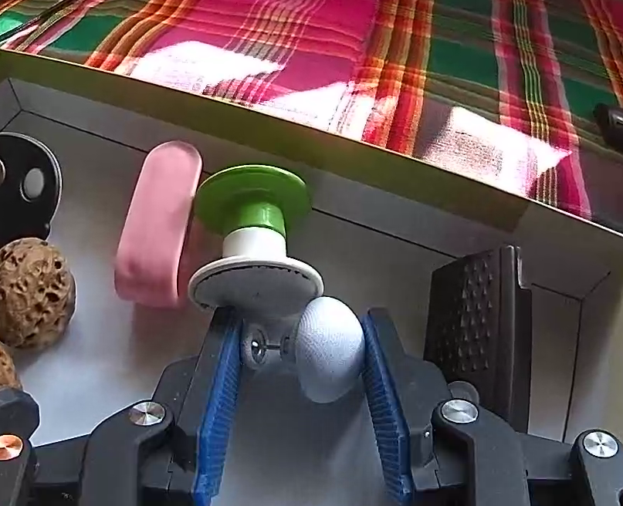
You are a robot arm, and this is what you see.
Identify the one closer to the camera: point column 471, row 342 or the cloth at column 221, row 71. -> Point column 471, row 342.
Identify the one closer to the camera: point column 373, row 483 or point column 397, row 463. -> Point column 397, row 463.
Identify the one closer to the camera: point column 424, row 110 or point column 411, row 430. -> Point column 411, row 430.
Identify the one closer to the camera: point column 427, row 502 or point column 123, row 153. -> Point column 427, row 502.
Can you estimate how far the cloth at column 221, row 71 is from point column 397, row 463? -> 173 millimetres.
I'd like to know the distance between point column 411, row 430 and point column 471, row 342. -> 40 millimetres.
